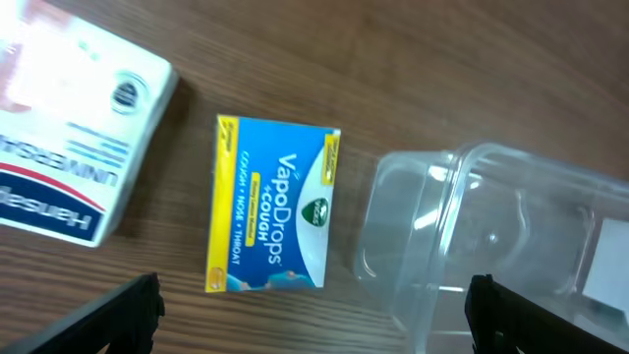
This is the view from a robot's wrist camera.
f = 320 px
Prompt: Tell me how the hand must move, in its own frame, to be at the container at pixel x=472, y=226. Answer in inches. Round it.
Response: Right by 6 inches, down by 4 inches and forward by 7 inches

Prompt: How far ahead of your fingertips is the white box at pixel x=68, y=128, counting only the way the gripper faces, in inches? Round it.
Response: 3 inches

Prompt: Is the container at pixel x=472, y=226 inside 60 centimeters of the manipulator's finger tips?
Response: Yes

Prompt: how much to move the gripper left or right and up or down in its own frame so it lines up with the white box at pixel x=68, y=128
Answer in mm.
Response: Left by 122 millimeters and up by 26 millimeters

